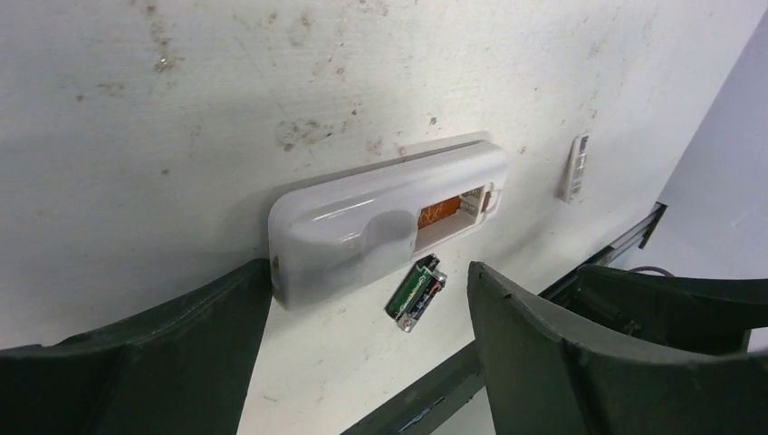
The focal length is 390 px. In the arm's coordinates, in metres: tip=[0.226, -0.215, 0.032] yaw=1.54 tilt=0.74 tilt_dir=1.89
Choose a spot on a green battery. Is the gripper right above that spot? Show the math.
Green battery: at (404, 299)
Where the gripper would land: (361, 260)
Offset right in the picture ~ 0.042 m
Offset up in the picture ~ -0.067 m
Picture right, in the arm's axes = (cos(yaw), sin(yaw)) = (cos(1.54), sin(1.54)) = (0.031, 1.000)
Picture up, in the arm's axes = (-sin(yaw), cos(yaw)) = (-1.000, 0.031)
Move = offset right * picture right + offset up * picture up = 0.042 * (0.031, 1.000) + (-0.067) * (-1.000, 0.031) = (0.068, 0.040) m
New position = tip + move = (0.226, -0.215) + (0.068, 0.040) = (0.294, -0.175) m
Distance to move = sqrt(0.068**2 + 0.040**2) = 0.079 m
Lined up (within 0.02 m)? 0.079 >= 0.02, so no
